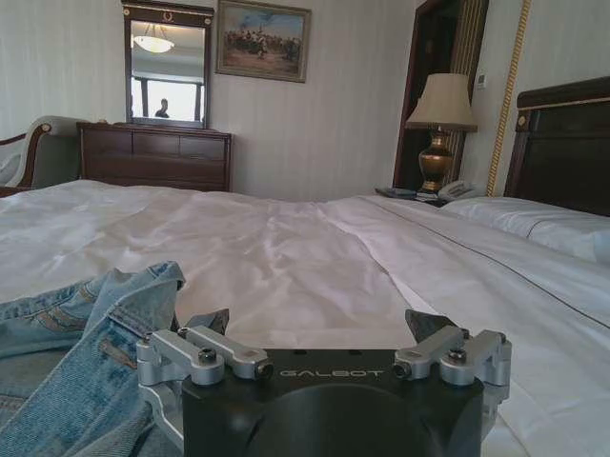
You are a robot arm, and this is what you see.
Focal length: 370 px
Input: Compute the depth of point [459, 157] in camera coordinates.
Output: 2493 mm.
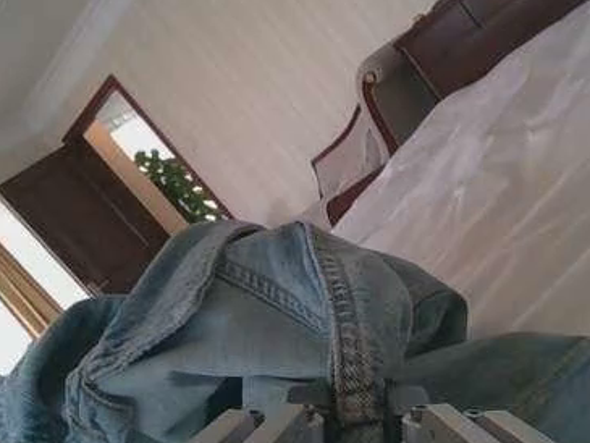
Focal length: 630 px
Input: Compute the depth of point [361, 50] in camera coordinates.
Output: 3899 mm.
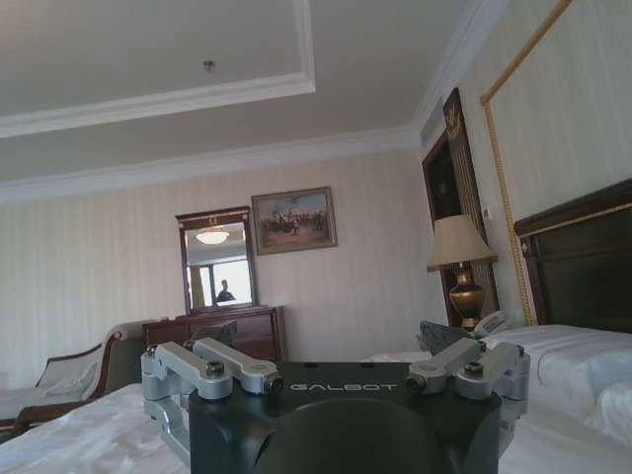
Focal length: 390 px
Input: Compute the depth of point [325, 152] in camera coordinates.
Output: 3958 mm.
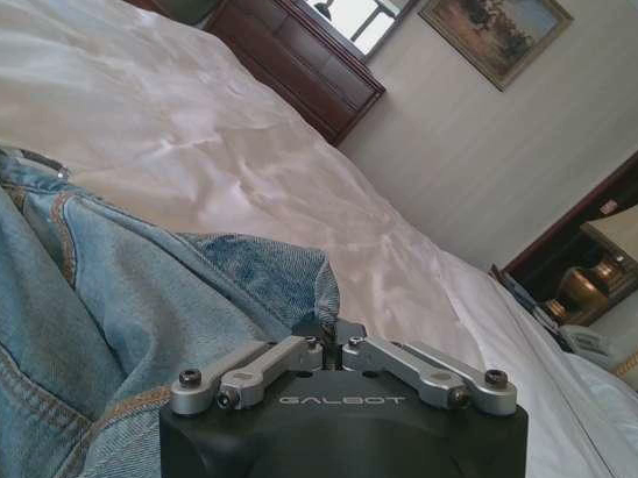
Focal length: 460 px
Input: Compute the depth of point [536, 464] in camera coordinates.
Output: 595 mm.
